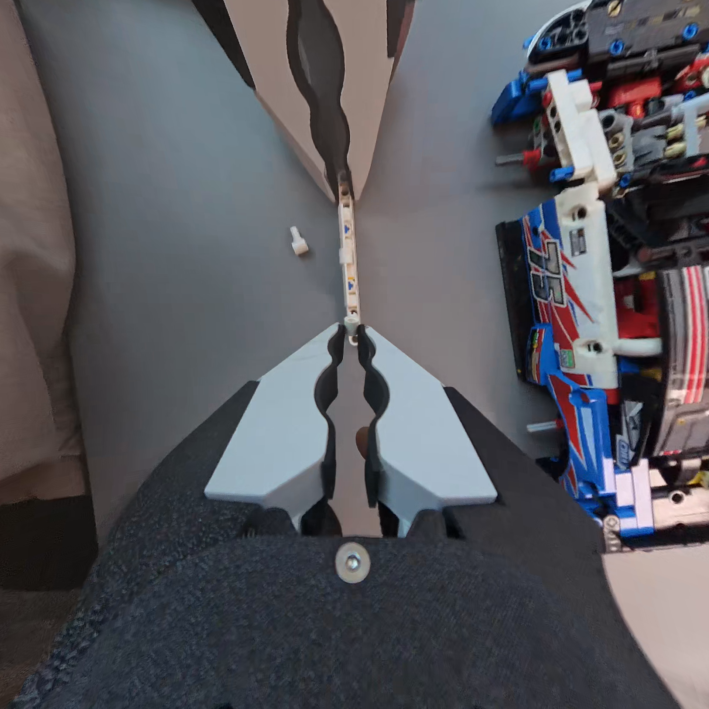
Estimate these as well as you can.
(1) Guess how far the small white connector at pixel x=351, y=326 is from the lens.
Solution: 5.9 inches
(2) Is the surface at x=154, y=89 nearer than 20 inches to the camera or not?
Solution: yes
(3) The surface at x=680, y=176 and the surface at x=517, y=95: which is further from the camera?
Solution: the surface at x=517, y=95
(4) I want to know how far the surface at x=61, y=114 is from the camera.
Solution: 7.3 inches
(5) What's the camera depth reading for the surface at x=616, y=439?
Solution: 5.6 inches
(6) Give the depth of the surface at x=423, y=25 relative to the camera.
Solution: 6.8 inches
